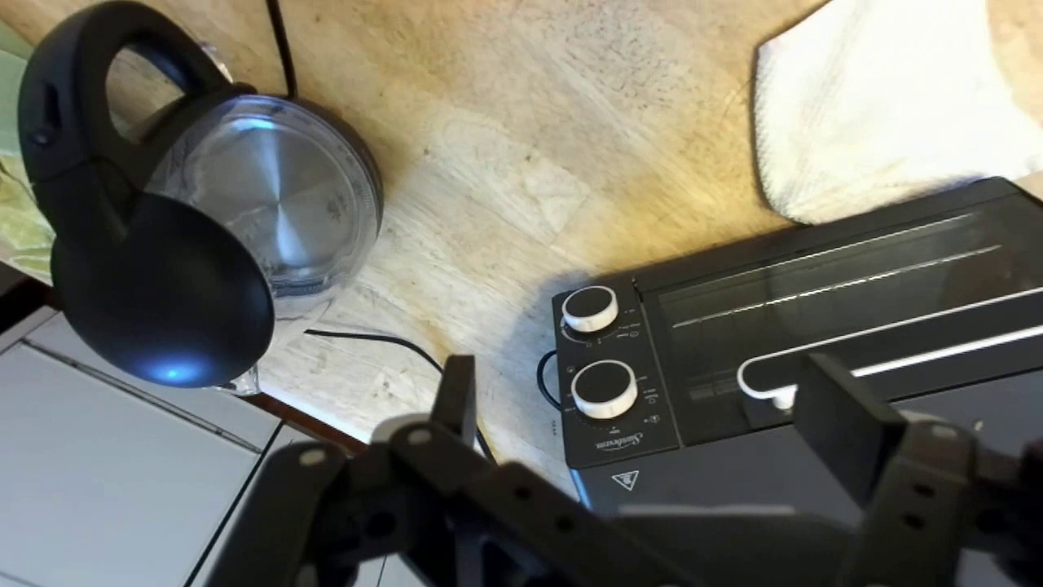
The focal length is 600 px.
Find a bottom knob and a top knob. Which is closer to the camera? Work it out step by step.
Bottom knob: at (591, 307), depth: about 47.6 cm
Top knob: at (604, 390), depth: about 40.9 cm
Compare the depths: 40.9 < 47.6
Closer: top knob
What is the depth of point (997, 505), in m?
0.113
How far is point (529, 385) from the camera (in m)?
0.591
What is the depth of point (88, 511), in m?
1.210
